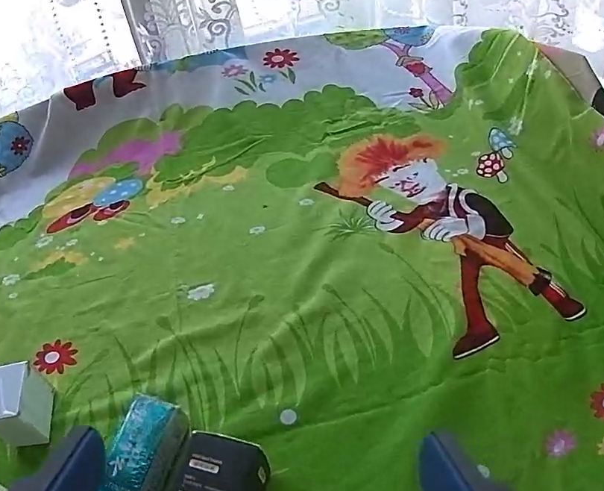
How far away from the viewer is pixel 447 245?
347mm

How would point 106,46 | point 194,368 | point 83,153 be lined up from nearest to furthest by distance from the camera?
point 194,368, point 83,153, point 106,46

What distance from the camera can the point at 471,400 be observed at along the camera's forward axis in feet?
0.838

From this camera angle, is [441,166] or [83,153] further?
[83,153]

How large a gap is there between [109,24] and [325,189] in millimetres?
428

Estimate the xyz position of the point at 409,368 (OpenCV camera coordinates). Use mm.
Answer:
(69, 76, 277)

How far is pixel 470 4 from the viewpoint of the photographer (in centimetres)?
61.3

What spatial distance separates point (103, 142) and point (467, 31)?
456 mm

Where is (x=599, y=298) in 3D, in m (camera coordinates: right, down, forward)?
(0.226, 0.032, 0.293)

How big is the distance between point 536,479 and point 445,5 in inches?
25.06

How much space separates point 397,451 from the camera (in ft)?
0.781

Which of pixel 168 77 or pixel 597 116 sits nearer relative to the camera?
pixel 597 116

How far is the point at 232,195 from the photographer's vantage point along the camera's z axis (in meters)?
0.419

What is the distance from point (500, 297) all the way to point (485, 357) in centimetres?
5.4

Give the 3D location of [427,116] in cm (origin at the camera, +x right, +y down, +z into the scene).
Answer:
(13.9, -14.5, 48.2)

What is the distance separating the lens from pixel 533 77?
15.07 inches

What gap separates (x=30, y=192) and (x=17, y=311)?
0.202 metres

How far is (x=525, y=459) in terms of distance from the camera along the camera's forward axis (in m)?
0.224

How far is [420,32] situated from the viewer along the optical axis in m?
0.571

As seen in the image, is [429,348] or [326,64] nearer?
[429,348]

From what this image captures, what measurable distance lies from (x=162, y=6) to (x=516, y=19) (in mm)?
557

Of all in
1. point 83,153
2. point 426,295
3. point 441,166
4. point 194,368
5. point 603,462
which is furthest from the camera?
point 83,153

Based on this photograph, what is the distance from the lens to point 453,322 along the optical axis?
0.296 m
